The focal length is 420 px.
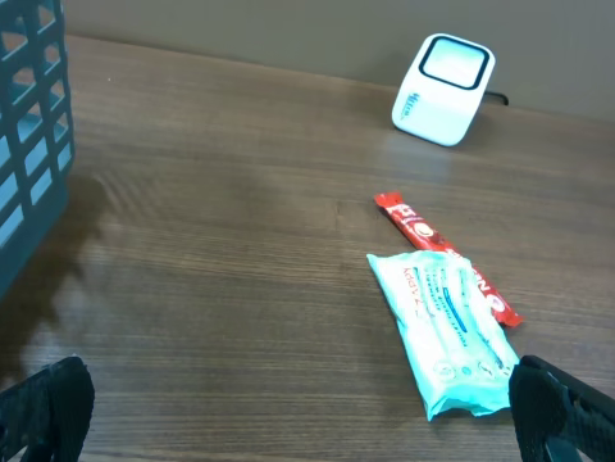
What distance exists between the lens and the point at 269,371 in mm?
252

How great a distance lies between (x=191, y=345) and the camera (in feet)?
0.836

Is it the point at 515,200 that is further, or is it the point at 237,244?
the point at 515,200

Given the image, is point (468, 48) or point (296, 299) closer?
point (296, 299)

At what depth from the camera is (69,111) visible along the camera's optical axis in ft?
0.914

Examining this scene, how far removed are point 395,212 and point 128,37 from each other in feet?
1.450

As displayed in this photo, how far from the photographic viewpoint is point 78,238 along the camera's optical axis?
301 millimetres

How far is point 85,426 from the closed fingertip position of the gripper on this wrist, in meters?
0.050

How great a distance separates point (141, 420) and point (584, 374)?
0.962ft

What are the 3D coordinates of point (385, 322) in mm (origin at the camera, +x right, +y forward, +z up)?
(55, 294, -65)

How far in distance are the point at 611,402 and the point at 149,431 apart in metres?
0.211

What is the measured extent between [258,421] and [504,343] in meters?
0.164

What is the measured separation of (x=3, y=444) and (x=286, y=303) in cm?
22.7

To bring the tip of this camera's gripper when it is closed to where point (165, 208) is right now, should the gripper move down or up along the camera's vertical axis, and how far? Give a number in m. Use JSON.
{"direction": "up", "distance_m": 0.052}

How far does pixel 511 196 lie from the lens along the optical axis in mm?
443

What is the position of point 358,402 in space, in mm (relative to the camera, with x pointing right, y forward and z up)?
(30, 247, -102)

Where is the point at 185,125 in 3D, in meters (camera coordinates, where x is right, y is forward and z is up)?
(-0.128, 0.434, 0.111)

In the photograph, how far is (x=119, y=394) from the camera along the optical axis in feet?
0.743

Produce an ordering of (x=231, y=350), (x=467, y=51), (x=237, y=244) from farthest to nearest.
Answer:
(x=467, y=51), (x=237, y=244), (x=231, y=350)

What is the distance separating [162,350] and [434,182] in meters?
0.314

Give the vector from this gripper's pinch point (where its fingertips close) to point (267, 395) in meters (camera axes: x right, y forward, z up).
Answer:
(-0.022, 0.145, -0.061)

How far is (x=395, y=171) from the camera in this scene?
44.0cm

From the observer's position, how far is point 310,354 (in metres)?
0.265

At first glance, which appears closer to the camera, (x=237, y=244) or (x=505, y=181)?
(x=237, y=244)

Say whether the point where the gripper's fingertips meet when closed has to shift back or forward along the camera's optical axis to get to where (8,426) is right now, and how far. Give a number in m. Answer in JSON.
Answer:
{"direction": "back", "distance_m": 0.026}

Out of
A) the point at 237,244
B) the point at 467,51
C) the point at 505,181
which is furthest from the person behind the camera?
the point at 467,51

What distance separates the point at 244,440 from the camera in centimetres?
22.1
